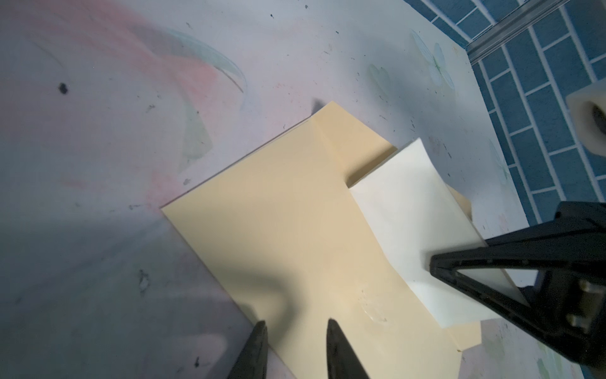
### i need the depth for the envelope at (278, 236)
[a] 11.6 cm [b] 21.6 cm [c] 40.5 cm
a

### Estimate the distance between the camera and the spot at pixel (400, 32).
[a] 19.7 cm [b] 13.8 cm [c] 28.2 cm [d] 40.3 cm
c

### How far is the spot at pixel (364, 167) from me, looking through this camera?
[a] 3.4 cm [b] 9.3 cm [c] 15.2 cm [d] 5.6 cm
c

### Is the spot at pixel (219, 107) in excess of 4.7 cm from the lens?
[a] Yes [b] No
a

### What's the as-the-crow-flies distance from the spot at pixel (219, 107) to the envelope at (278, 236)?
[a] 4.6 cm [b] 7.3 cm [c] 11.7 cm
b

